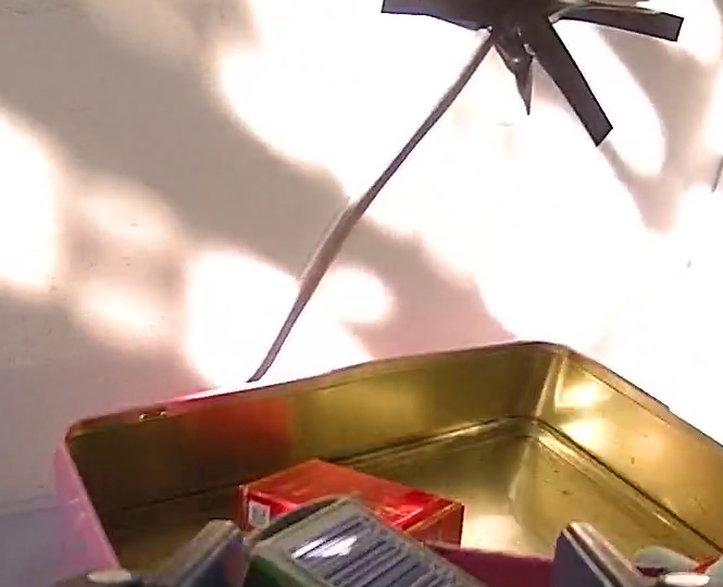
Input: Between the spot at [557, 132] and the spot at [150, 235], which is nearer the lens?
Output: the spot at [150, 235]
Input: From the camera, how far is the spot at [354, 437]?
Output: 427 millimetres
Input: What's the 3D distance the spot at [557, 132] to the spot at [705, 403]?
Output: 312 millimetres
